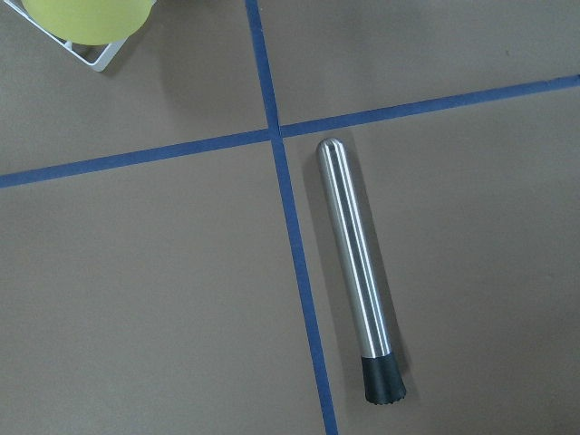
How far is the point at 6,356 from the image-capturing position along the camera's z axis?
33.0 cm

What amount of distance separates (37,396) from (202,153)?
0.763ft

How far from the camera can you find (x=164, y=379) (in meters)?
0.34

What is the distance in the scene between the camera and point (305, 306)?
1.127 feet

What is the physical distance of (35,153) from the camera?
0.33m

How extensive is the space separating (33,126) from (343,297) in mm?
283

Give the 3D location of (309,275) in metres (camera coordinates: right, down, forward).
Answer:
(0.016, 0.045, 0.344)

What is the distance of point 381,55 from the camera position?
34.9 centimetres

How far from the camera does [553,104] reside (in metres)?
0.36

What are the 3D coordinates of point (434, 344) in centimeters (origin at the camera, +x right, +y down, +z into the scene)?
(11.9, 10.4, 35.0)

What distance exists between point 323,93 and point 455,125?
114 millimetres

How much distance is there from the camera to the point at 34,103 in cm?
33.3

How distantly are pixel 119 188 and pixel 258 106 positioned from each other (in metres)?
0.13

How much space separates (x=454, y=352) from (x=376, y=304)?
0.09 m

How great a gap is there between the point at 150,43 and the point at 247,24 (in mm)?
79

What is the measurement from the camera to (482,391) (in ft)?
1.15

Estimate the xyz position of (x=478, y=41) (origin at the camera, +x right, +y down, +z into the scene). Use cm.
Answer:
(15.8, -15.0, 35.3)

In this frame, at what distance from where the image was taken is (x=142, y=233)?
1.105ft
